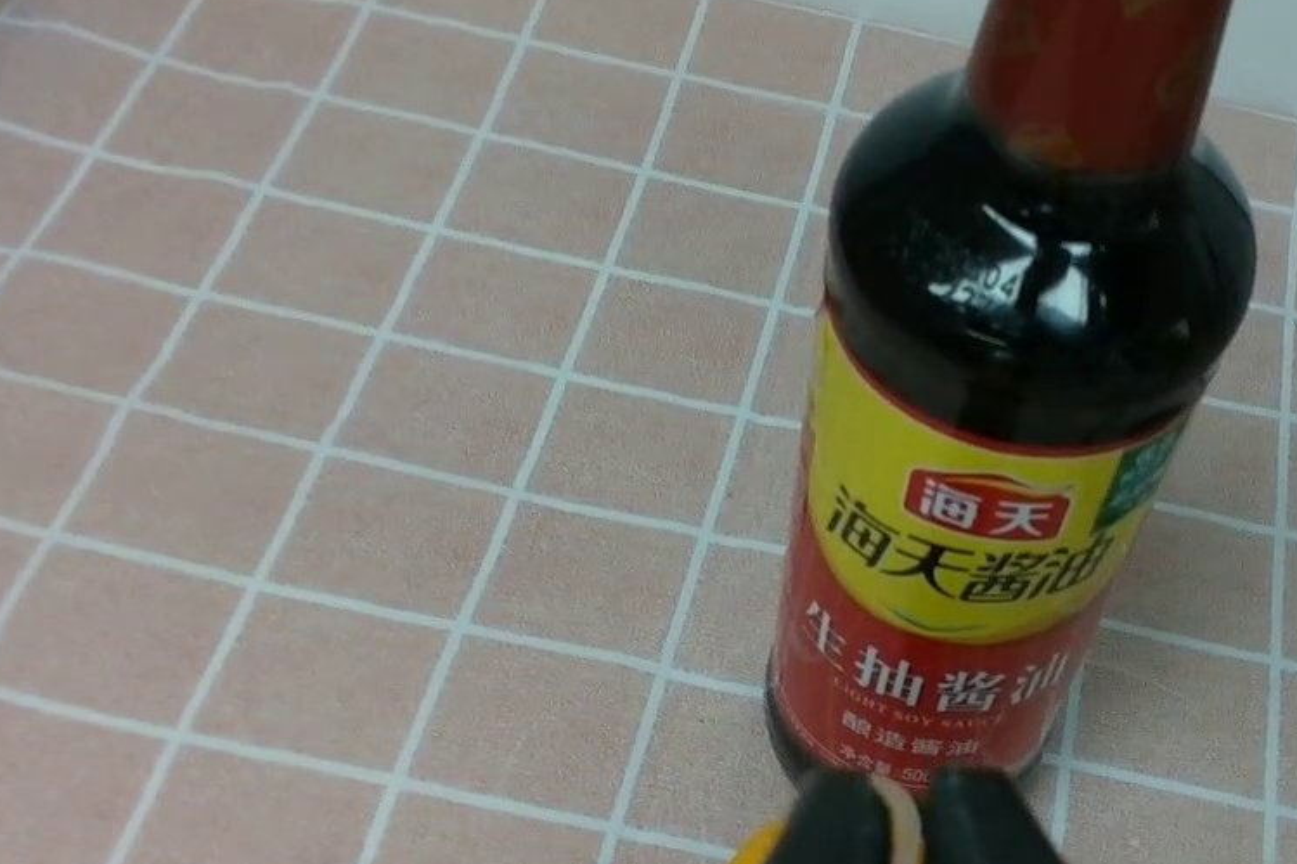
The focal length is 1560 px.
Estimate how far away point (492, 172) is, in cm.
44.0
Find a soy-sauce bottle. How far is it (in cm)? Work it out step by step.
Pixel: (1013, 421)
Edge pixels: (823, 288), (1230, 343)
Span in pixels = sqrt((1230 - 823)^2 + (343 - 288)^2) = 411 px
Physical span: about 5.8 cm
Distance = focal length * physical span / span in pixels = 1560 * 5.8 / 411 = 22.0 cm
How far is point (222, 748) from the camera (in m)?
0.333
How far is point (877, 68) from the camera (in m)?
0.486
